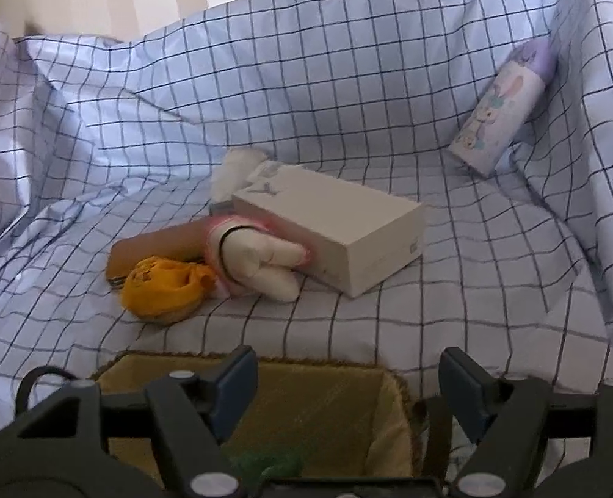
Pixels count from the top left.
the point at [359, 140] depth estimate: 63.4 cm
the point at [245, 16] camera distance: 58.9 cm
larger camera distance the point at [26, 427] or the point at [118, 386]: The point at [118, 386]
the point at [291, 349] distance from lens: 33.5 cm
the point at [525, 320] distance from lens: 32.1 cm
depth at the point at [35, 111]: 58.3 cm
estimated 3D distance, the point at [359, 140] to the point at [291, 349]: 38.7 cm
